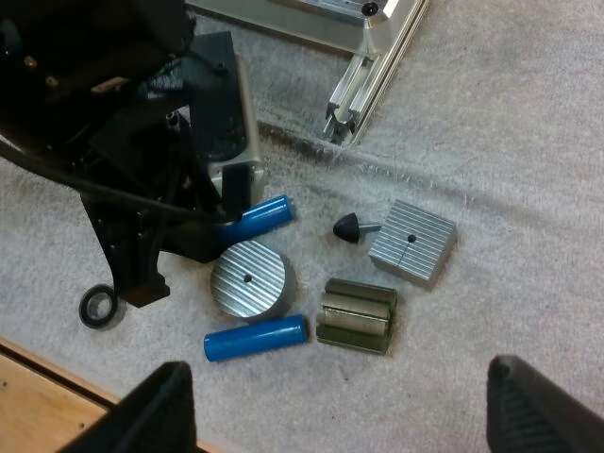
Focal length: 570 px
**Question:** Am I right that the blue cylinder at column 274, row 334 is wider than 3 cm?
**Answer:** No.

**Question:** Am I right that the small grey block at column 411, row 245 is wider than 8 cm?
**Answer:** No.

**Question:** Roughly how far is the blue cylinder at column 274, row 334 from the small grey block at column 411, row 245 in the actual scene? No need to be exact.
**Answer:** Looks like 10 cm.

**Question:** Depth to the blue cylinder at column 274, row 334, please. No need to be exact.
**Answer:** 35 cm from the camera.

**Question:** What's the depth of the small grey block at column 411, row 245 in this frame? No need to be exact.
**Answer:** Approximately 34 cm.

